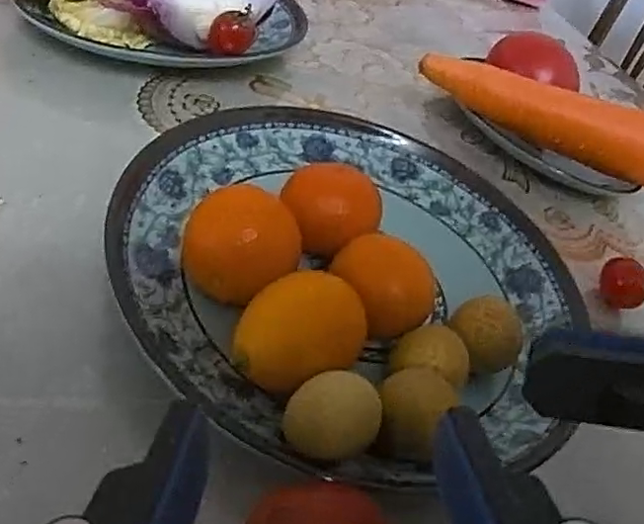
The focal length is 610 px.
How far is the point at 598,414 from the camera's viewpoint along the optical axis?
0.13m

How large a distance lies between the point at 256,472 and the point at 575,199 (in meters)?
0.26

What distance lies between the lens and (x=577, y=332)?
0.15 meters

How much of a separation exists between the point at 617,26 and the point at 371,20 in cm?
101.0

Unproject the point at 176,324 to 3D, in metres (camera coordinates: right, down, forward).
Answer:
(-0.042, 0.018, 0.169)

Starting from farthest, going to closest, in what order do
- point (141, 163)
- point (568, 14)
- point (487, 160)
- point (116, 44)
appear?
point (568, 14), point (487, 160), point (116, 44), point (141, 163)

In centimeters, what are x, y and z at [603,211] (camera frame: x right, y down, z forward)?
(16.8, -3.0, 33.4)

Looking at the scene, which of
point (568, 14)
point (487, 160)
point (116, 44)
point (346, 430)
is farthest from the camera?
point (568, 14)

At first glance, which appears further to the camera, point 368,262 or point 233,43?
point 233,43

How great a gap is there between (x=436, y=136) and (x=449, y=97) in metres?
0.06

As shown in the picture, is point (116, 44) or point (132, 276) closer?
point (132, 276)

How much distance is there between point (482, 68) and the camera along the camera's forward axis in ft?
1.01

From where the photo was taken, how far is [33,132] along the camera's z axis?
225 mm

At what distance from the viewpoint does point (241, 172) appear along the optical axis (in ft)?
0.77

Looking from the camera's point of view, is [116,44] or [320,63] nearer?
[116,44]

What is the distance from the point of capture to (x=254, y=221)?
0.17 meters

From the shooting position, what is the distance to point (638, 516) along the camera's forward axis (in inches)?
7.06

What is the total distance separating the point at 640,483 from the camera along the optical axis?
0.625 ft

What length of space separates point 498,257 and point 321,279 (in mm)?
110

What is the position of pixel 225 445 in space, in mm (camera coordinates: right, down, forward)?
(-26, 50, 157)

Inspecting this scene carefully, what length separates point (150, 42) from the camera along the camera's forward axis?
0.954 ft

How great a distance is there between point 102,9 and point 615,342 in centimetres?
26.7
